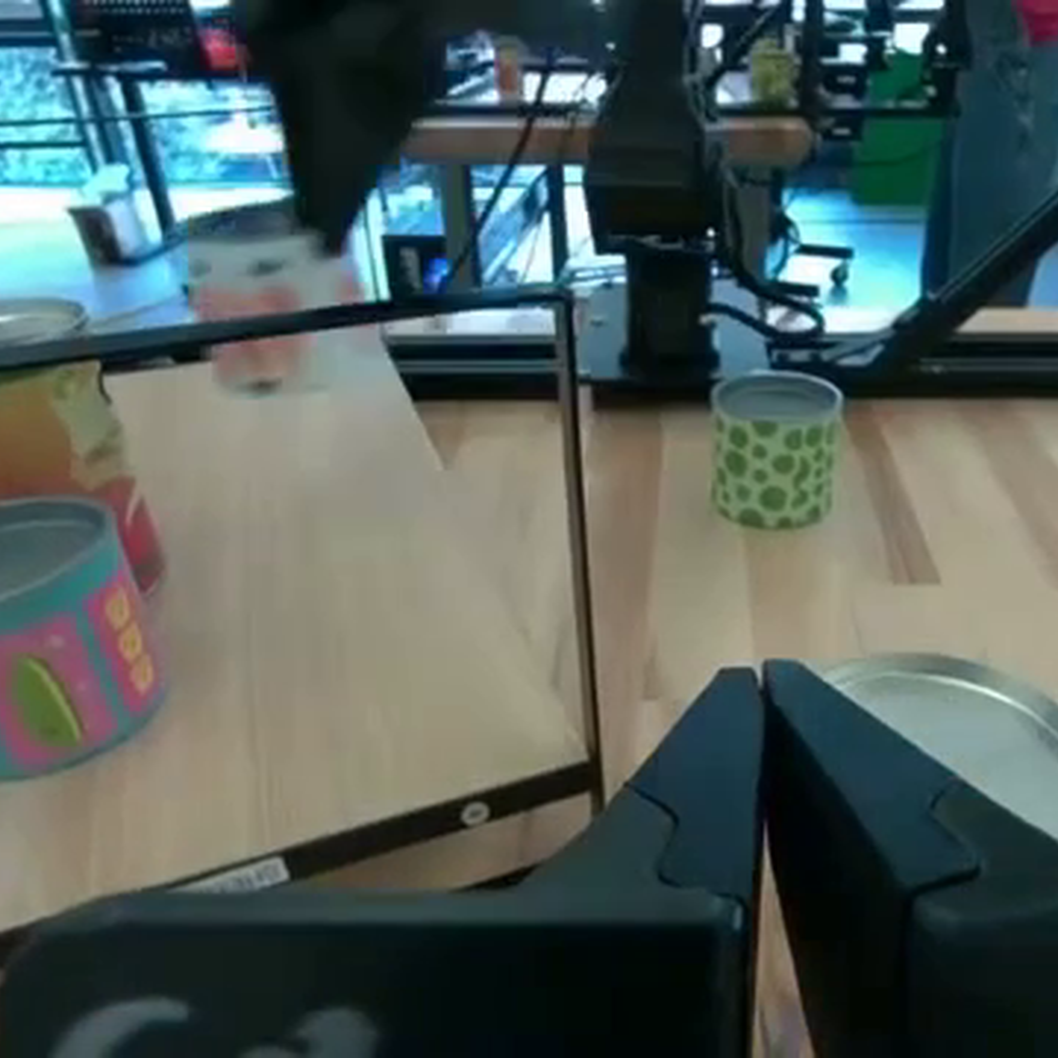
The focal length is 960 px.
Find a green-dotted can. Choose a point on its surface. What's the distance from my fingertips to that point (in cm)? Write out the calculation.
Where the fingertips would meet: pixel (756, 704), depth: about 11.0 cm
Green-dotted can: pixel (780, 451), depth: about 44.9 cm
Forward = object depth - fingertip depth = 44.9 - 11.0 = 33.9 cm
Right of the fingertips: about 4.3 cm
Down from the fingertips: about -6.0 cm
Distance = sqrt(forward^2 + right^2 + down^2) = sqrt(33.9^2 + 4.3^2 + (-6.0)^2) = 34.7 cm
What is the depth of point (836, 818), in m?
0.075
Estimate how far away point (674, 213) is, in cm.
54.8
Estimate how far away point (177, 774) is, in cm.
26.7
